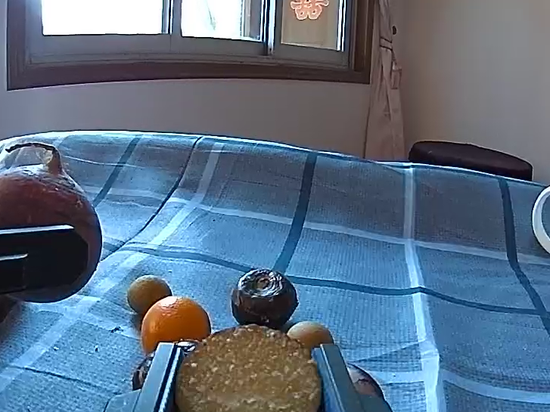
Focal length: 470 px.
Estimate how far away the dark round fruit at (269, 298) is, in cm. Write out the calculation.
Physical size ≈ 3.9 cm
Endpoints: (232, 293), (297, 303)
Apparent size = sqrt((297 - 232)^2 + (303 - 293)^2) = 66 px
Distance = focal length * physical size / apparent size = 470 * 3.9 / 66 = 27.8 cm
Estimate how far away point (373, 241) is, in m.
0.410
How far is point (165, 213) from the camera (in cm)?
43.6
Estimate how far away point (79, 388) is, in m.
0.211
